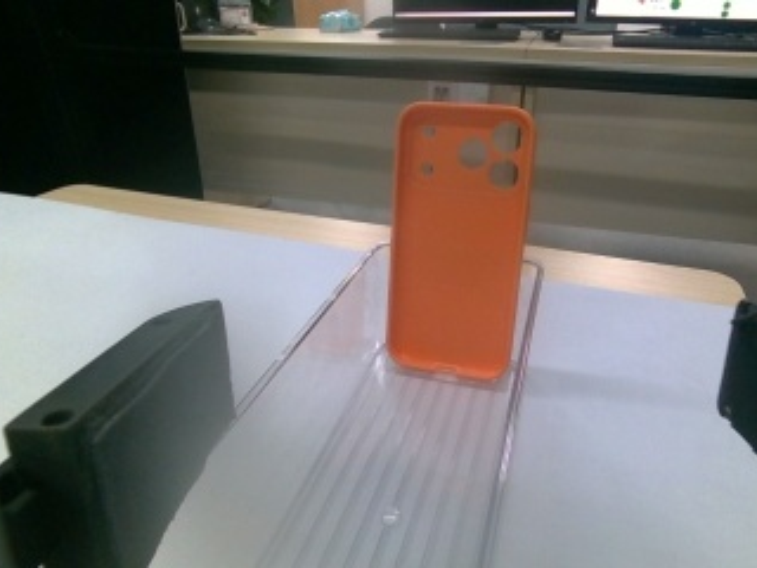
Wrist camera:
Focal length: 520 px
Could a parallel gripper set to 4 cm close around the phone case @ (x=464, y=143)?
No
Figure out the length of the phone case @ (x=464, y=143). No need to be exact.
~0.15 m
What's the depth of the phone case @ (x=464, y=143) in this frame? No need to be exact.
~0.28 m
